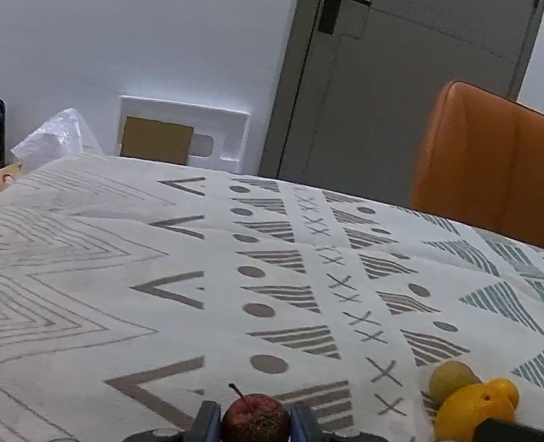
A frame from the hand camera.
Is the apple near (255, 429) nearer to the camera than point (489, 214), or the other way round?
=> I'd say the apple near (255, 429).
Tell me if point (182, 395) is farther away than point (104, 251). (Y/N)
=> N
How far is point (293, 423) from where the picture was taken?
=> 123 mm.
